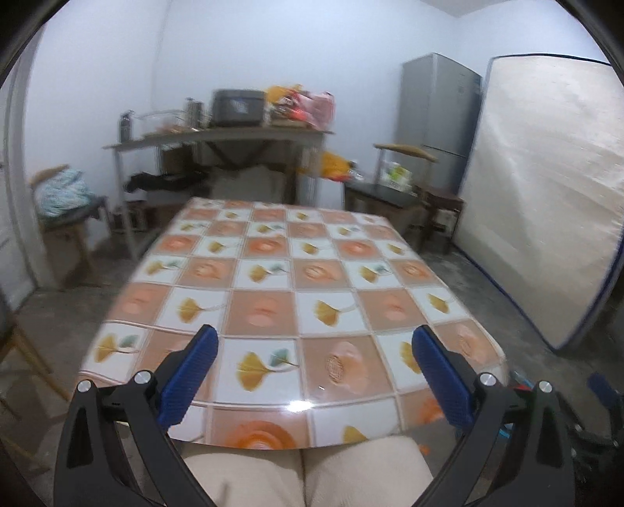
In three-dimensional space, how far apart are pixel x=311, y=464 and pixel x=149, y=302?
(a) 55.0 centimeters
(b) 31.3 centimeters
(b)
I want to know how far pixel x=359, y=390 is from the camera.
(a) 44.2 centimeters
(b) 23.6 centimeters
(b)
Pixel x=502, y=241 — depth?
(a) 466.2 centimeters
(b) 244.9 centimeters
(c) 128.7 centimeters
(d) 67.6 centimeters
(c)
